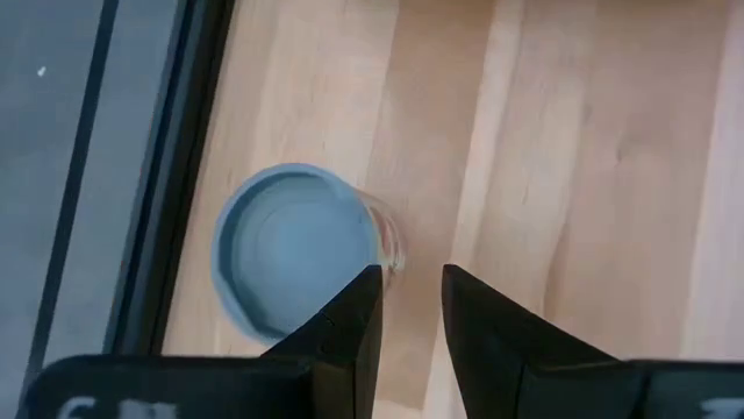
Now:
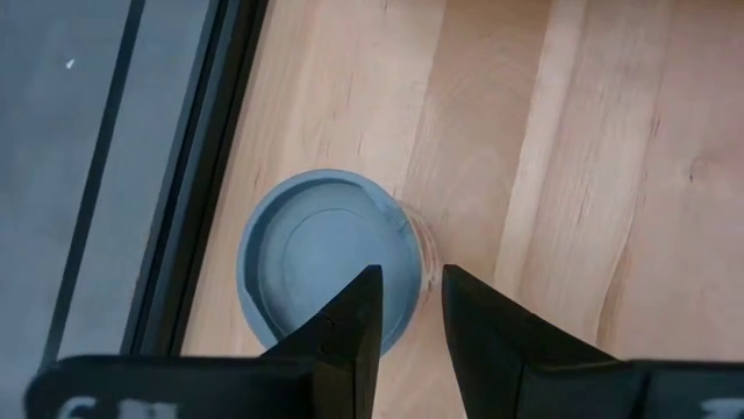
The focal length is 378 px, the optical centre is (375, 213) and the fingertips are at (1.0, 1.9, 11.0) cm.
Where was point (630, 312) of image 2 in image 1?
[571, 282]
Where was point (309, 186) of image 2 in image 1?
[277, 180]
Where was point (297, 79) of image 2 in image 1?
[263, 79]
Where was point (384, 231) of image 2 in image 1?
[347, 220]
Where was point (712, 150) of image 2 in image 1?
[635, 133]
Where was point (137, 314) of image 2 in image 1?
[118, 312]
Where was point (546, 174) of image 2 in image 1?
[494, 160]
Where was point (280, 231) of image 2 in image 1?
[252, 223]
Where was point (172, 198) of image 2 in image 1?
[148, 196]
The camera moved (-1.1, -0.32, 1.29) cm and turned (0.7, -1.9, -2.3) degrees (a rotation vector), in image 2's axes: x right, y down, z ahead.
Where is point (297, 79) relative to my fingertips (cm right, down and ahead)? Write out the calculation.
Same point in image 1: (263, 79)
Lens distortion: small
Corrected for the turn = (263, 79) rotated by (-0.7, 1.9, 2.3) degrees = (282, 81)
Parallax in x = 282 - 297 = -15 px
Pixels from centre = 282 - 375 = -93 px
Depth = (focal length * move right - pixels from centre * move ahead) / parallax = (378 * (-1.1) - (-93) * 1.29) / (-15) = (-415.8 - (-119.97)) / (-15) = -295.83 / (-15) = 19.7 cm
Right of the camera = (x - centre x) * depth / focal length = (297 - 375) * 19.7 / 378 = -4.1 cm
Down from the camera = (y - centre y) * depth / focal length = (79 - 213) * 19.7 / 378 = -7.0 cm
From the fingertips = (right, down, depth) - fingertips = (-4.1, -7.0, 19.7) - (1.0, 1.9, 11.0) = (-5.1, -8.9, 8.7) cm
Between the fingers? no
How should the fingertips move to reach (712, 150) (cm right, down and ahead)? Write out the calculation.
Same point in image 1: (635, 133)
Lens distortion: small
Corrected for the turn = (635, 133) rotated by (-0.7, 1.9, 2.3) degrees = (656, 147)
Parallax in x = 656 - 712 = -56 px
Pixels from centre = 656 - 375 = 281 px
Depth = (focal length * move right - pixels from centre * move ahead) / parallax = (378 * (-1.1) - 281 * 1.29) / (-56) = (-415.8 - 362.49) / (-56) = -778.29 / (-56) = 13.9 cm
Right of the camera ≈ 12.6 cm
Down from the camera ≈ -2.4 cm
From the fingertips = (right, down, depth) - fingertips = (12.6, -2.4, 13.9) - (1.0, 1.9, 11.0) = (11.6, -4.3, 2.9) cm
Between the fingers? no
